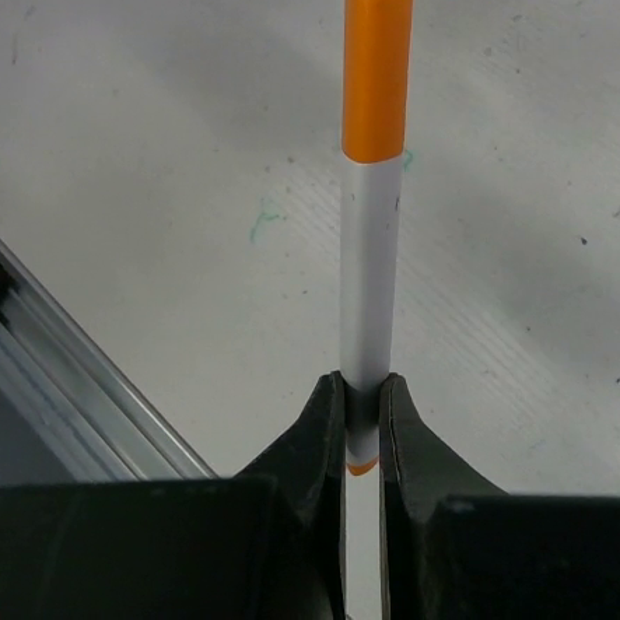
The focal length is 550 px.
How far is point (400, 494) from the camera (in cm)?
7.1
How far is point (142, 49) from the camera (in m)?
0.335
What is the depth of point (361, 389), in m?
0.133
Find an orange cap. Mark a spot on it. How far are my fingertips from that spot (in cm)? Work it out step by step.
Where the fingertips would meet: at (363, 359), depth ≈ 14.9 cm
Orange cap: at (377, 10), depth ≈ 9.0 cm
Forward = object depth − fingertip depth = 9.0 − 14.9 = -5.9 cm
Right of the fingertips ≈ 0.3 cm
Down from the fingertips ≈ -6.5 cm
Distance = √(forward² + right² + down²) = √((-5.9)² + 0.3² + (-6.5)²) = 8.8 cm
